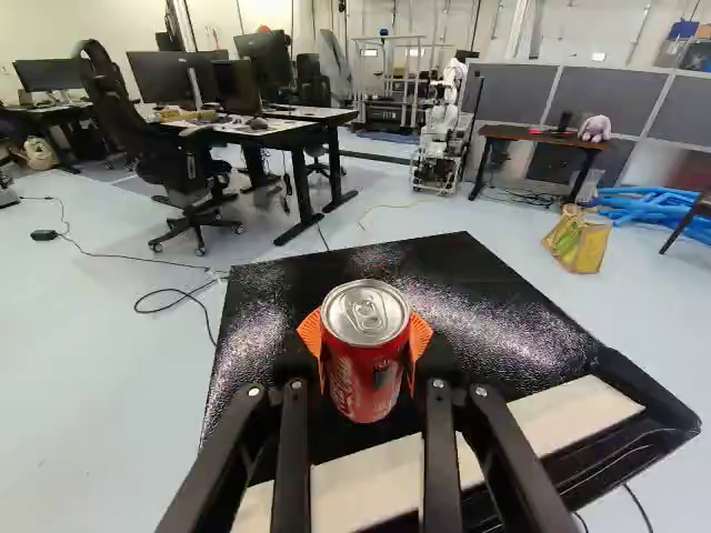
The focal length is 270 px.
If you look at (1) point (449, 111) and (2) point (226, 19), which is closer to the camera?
(1) point (449, 111)

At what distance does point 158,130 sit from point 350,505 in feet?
6.617

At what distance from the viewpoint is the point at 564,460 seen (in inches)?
9.25

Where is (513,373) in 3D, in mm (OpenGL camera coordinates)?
(171, -112, -305)

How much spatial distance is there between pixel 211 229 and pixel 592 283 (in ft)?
9.368

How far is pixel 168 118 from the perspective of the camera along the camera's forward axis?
1872mm

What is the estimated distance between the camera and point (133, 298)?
1519 mm

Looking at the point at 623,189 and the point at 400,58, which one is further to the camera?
the point at 400,58

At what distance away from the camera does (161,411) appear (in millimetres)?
1013

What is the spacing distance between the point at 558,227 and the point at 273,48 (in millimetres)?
2510

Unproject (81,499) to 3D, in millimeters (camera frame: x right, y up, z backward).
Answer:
(-893, -702, -780)

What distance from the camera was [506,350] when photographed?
1.085 feet

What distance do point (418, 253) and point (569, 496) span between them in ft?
1.225

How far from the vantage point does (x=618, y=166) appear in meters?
2.604

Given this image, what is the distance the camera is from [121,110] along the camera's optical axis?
135.5 cm

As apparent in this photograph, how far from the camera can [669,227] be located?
2352 millimetres

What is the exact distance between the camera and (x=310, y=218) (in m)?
2.236

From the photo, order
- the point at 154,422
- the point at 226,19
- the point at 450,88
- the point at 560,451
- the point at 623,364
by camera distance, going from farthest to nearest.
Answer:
the point at 226,19
the point at 450,88
the point at 154,422
the point at 623,364
the point at 560,451

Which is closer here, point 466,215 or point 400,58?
point 466,215

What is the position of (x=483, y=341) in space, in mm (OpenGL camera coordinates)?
(153, -84, -342)

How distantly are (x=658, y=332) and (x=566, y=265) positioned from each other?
64.9cm

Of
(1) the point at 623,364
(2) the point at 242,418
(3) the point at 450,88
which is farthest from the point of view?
(3) the point at 450,88

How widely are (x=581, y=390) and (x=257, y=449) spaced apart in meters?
0.330
